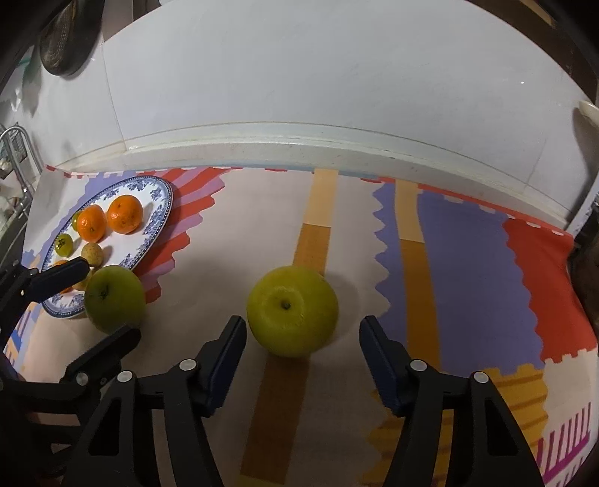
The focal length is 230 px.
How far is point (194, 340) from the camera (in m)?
0.133
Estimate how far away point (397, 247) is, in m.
0.186
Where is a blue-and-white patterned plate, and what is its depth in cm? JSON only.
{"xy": [163, 209], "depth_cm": 20.0}
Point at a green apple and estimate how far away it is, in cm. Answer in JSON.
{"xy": [114, 300], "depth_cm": 10.6}
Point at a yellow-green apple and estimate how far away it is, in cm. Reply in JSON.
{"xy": [291, 311], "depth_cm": 10.4}
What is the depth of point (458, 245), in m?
0.186
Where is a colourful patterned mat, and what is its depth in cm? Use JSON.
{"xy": [232, 225], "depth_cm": 20.1}
